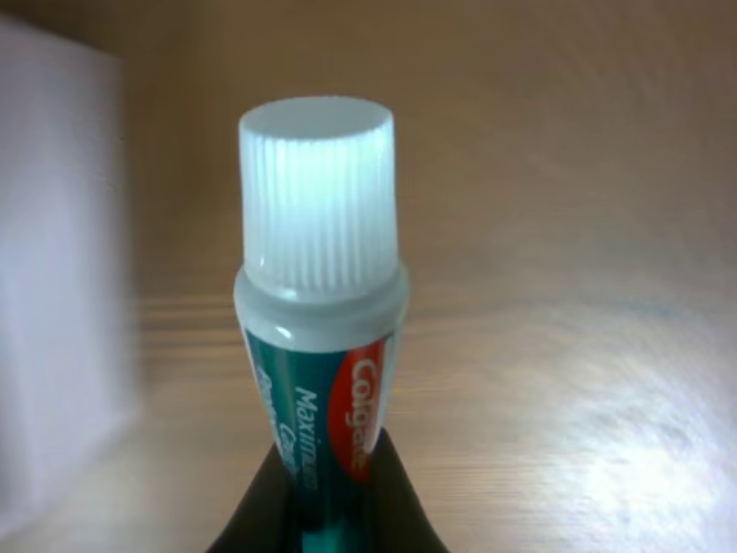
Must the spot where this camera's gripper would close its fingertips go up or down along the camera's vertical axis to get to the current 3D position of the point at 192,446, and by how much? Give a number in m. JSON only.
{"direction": "down", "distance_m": 0.062}

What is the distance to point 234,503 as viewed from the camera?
11.07 inches

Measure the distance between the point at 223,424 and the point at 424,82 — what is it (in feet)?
0.668

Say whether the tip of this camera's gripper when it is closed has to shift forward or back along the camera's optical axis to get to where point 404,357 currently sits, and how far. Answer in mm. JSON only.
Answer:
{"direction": "forward", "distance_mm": 159}

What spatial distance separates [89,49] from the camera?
0.743 feet

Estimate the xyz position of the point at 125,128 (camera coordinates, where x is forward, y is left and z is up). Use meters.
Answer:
(0.235, 0.121, 0.074)

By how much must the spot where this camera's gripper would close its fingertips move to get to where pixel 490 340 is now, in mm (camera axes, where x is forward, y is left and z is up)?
(154, -68, 4)

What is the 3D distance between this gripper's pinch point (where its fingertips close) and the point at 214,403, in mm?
192

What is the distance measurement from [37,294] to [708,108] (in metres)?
0.335

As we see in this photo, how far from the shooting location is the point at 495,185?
0.760 feet

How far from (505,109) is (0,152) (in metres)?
0.252

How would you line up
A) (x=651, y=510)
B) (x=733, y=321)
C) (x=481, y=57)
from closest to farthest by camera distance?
1. (x=481, y=57)
2. (x=733, y=321)
3. (x=651, y=510)

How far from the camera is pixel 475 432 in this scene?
10.26 inches

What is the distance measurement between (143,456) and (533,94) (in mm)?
279

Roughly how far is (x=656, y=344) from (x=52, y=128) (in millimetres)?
311

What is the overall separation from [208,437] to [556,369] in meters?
0.187

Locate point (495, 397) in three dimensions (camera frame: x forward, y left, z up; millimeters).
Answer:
(255, -62, -60)

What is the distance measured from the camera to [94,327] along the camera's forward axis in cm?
26.1

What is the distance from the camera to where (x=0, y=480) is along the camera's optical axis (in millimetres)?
290

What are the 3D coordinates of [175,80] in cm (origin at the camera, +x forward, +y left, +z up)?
(22.8, 9.2, 9.3)

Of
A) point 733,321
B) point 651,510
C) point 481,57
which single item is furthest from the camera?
point 651,510

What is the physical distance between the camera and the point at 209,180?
9.39 inches

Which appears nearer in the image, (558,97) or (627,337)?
(558,97)

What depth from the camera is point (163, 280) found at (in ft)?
0.827

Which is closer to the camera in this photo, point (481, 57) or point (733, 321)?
point (481, 57)

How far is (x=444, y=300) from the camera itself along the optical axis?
246 mm

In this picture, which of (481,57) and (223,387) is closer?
(481,57)
